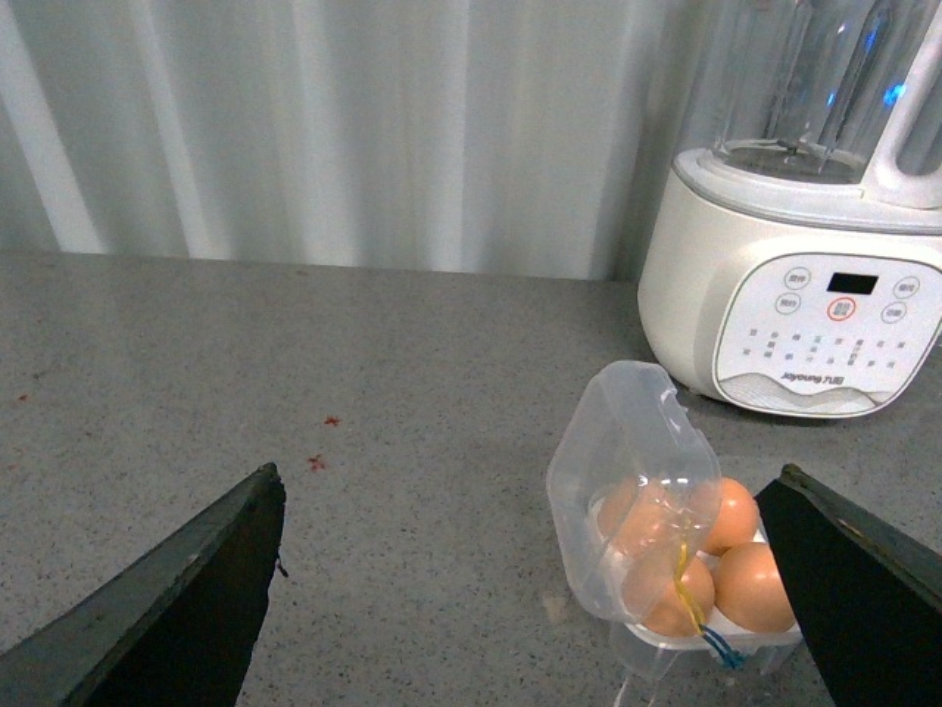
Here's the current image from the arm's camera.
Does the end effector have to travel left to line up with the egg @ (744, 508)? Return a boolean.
false

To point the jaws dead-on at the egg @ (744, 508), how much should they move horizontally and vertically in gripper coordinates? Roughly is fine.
6 inches right; 6 inches down

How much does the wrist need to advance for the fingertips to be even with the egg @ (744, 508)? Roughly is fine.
6 inches

